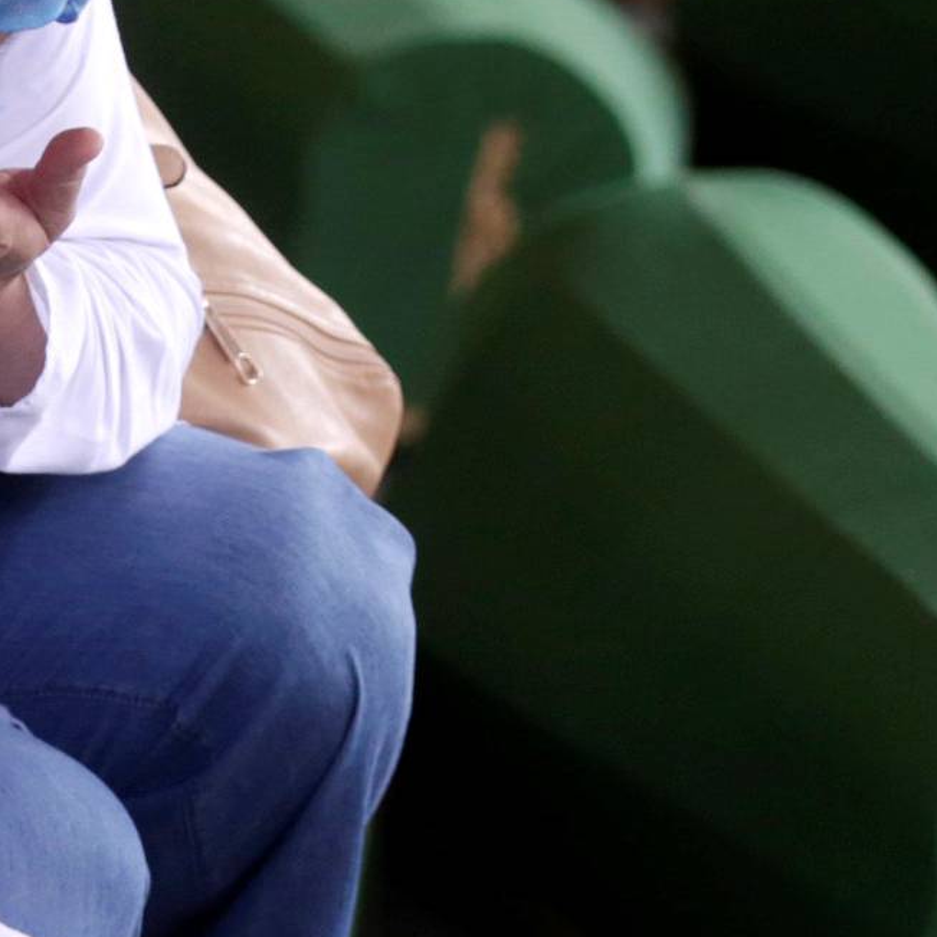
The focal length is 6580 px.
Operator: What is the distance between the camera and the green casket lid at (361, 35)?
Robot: approx. 4.57 m
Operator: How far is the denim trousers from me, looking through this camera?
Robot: approx. 3.26 m
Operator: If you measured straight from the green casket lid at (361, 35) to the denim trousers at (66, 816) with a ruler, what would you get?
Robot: approx. 1.43 m
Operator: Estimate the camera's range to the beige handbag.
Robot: approx. 3.54 m
